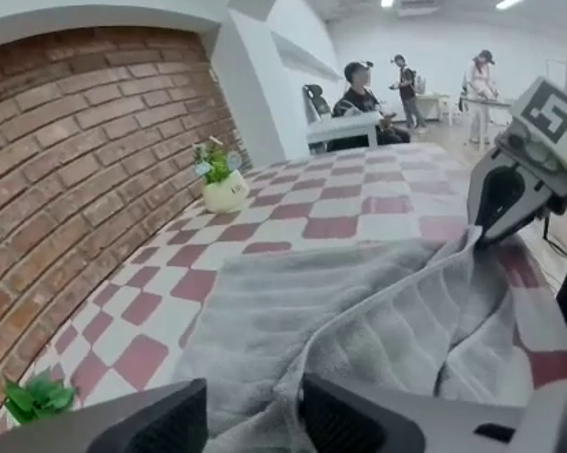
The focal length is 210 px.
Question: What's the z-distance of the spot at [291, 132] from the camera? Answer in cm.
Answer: The spot at [291, 132] lies at roughly 116.4 centimetres from the camera.

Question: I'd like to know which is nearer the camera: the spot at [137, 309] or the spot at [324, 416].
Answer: Between the spot at [137, 309] and the spot at [324, 416], the one that comes first in depth is the spot at [324, 416].

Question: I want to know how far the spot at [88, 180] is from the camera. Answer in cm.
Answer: Looking through the camera, the spot at [88, 180] is about 40.8 centimetres away.

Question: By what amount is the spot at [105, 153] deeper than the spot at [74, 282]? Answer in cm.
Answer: The camera's distance to the spot at [105, 153] is greater than its distance to the spot at [74, 282] by 11.2 centimetres.

